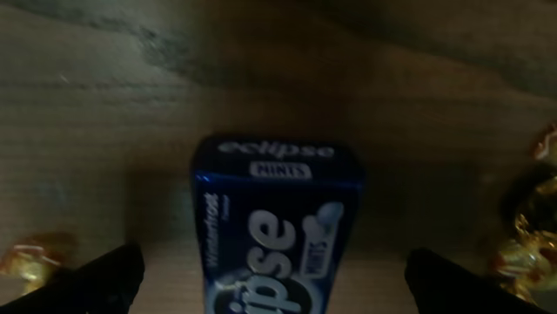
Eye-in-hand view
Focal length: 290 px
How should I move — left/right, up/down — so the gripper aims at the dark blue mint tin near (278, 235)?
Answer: 0.000 metres right; 0.027 metres up.
